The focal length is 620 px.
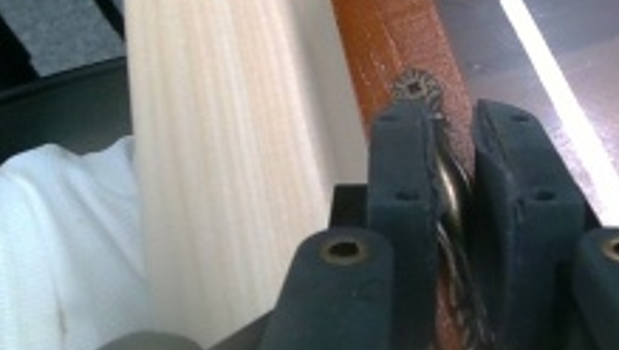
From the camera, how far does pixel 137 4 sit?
241mm

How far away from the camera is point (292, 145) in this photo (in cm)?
19.9

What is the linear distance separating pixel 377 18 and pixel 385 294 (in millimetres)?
113

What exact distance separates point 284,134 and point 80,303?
0.408ft

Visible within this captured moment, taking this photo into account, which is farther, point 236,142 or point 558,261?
point 236,142

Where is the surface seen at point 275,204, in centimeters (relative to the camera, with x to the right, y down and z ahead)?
(-1.0, 0.9, 19.3)

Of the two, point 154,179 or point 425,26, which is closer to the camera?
point 425,26

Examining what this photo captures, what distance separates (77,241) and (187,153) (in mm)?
101

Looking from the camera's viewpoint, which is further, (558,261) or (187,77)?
(187,77)

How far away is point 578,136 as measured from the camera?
165mm

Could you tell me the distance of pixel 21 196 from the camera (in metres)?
0.312

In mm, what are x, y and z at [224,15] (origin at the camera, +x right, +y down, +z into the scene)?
(-31, -59, 228)

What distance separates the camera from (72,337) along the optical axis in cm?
26.3

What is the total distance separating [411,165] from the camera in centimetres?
8.6

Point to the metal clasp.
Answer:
(414,88)

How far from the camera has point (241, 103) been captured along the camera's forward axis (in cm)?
21.1

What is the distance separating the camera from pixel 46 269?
0.279 metres

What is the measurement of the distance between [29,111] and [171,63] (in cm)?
22.9
